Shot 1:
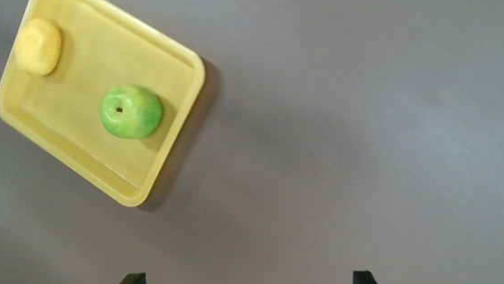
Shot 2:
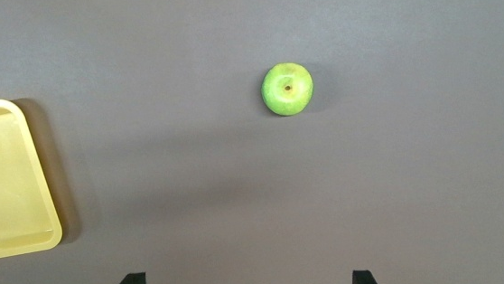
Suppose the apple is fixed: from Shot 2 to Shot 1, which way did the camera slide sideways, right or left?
right

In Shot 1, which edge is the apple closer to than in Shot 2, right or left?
left

